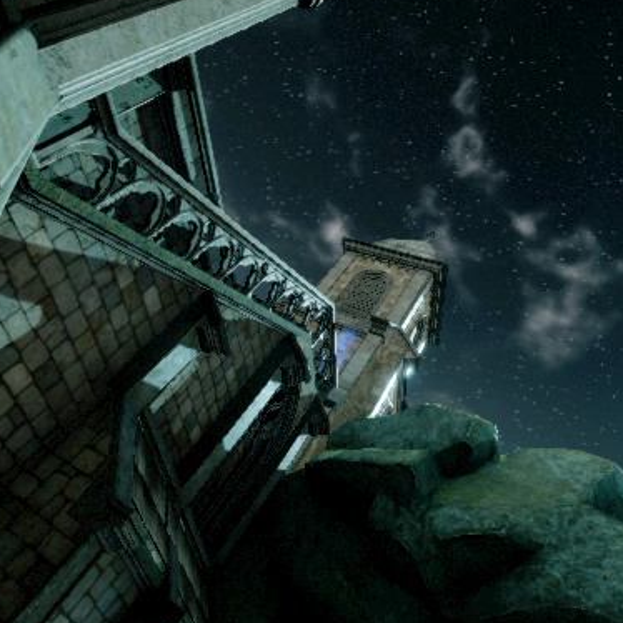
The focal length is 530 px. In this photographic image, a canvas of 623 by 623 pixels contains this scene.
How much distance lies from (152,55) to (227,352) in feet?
16.7

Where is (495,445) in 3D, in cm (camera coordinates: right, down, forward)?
(385, 277, 1166)

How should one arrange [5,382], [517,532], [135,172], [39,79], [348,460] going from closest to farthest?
[39,79] → [5,382] → [135,172] → [517,532] → [348,460]

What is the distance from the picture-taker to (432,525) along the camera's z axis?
1046cm

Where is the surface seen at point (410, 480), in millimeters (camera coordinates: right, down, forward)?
(1949, 3314, 11014)

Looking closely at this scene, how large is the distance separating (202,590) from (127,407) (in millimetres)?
5996

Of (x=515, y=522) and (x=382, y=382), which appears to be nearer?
(x=515, y=522)

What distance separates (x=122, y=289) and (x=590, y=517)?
28.5 ft

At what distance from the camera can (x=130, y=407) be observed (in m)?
8.29

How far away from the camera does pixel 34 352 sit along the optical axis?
22.6 feet

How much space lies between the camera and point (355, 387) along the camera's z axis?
21492mm

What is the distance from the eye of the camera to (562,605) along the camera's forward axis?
8748 mm

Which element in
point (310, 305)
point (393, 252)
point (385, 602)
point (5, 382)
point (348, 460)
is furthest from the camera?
point (393, 252)

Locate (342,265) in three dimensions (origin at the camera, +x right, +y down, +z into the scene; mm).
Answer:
(1588, -2525, 28229)

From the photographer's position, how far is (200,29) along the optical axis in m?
6.39

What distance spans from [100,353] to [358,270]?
20.8 metres

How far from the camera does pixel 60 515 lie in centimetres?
678

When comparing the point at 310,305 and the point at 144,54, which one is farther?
the point at 310,305

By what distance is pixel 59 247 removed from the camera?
264 inches

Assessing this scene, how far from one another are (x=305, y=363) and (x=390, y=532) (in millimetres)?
3895

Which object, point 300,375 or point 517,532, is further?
point 300,375

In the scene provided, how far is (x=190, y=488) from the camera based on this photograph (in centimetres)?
1067

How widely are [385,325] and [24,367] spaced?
17335mm
